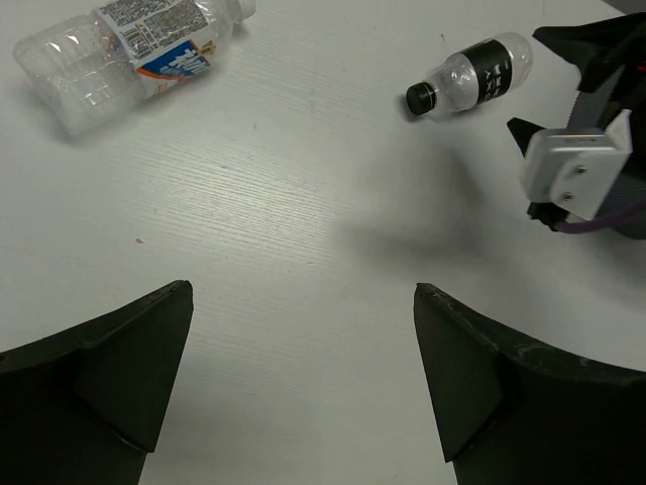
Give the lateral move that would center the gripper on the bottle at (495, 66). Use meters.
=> Close to 0.187 meters to the right.
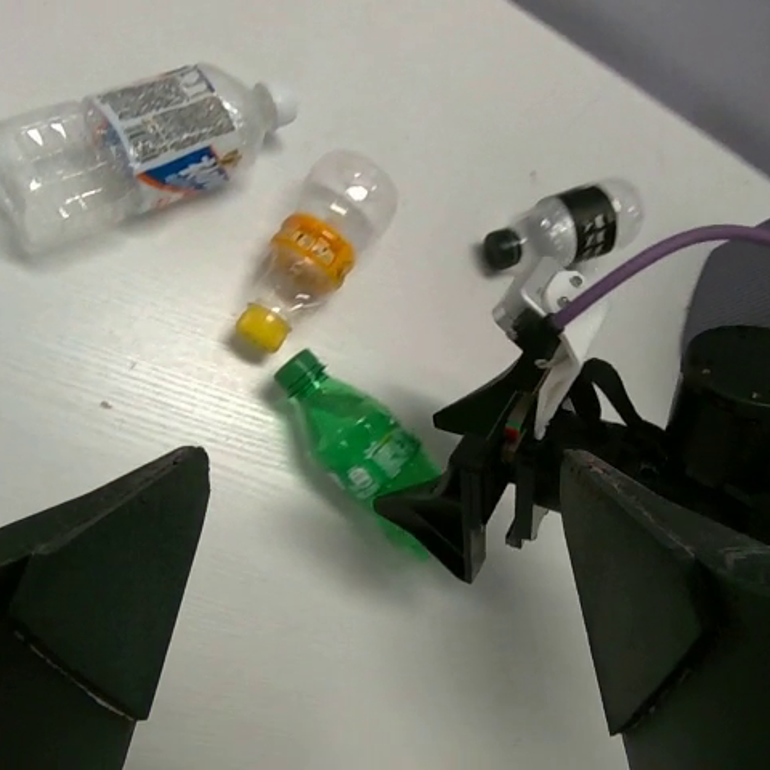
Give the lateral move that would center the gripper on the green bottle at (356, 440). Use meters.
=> Close to 0.025 meters to the left.
